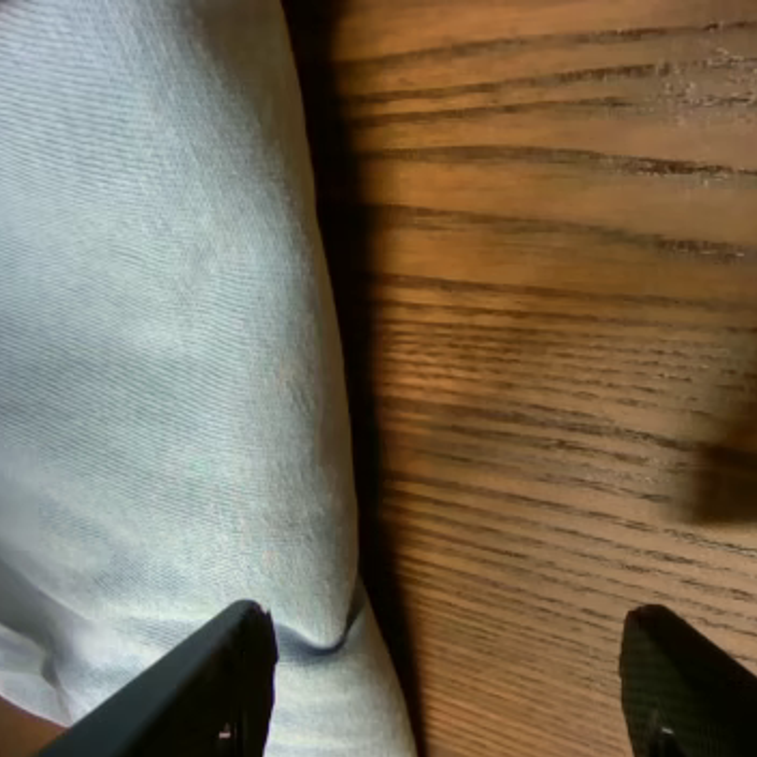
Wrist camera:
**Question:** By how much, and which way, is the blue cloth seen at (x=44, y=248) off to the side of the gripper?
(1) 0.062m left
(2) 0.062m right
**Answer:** 1

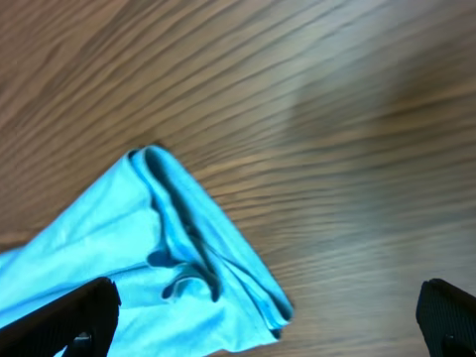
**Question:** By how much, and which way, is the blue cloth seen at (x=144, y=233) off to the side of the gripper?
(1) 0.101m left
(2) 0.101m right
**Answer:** 1

